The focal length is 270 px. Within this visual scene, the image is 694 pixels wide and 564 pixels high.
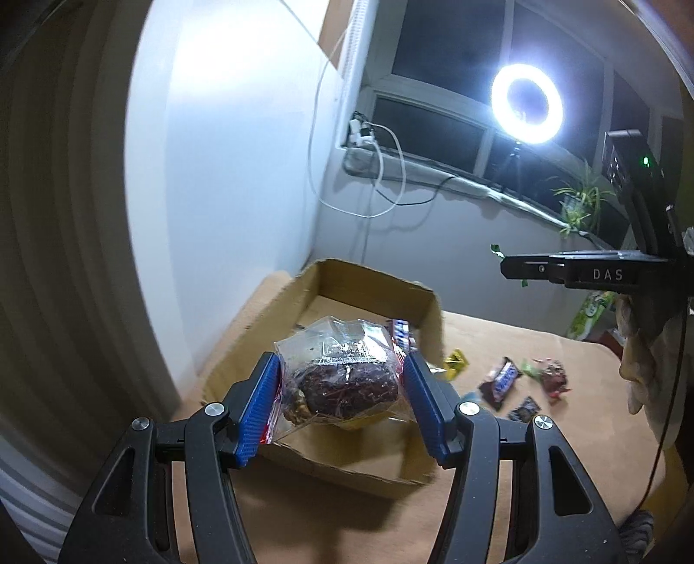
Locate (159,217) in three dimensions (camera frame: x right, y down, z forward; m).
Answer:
(-0.117, -0.045, 0.138)

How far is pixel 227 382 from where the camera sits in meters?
0.187

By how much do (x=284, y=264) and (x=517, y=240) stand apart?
2.334ft

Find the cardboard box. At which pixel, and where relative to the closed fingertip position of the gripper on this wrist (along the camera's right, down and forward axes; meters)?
[369,282], offset (0.038, -0.041, 0.229)

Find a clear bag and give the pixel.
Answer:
(342, 377)

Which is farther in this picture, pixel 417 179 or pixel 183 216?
pixel 417 179

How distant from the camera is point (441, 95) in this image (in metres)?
1.095

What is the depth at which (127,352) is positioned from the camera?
0.179 metres

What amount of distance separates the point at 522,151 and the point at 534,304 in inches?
21.74

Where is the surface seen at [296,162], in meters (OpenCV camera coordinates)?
(-0.078, -0.217, 0.421)

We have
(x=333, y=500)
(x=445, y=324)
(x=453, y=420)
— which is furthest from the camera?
(x=445, y=324)

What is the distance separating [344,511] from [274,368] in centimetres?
14.8

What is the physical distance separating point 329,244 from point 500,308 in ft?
2.111

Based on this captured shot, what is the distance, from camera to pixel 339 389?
9.5 cm

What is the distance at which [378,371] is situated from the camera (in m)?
0.101

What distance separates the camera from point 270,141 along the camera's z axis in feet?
0.955

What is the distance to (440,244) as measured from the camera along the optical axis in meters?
0.764

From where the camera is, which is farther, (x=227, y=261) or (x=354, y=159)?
(x=354, y=159)

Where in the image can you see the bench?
[578,463]

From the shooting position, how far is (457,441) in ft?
0.209
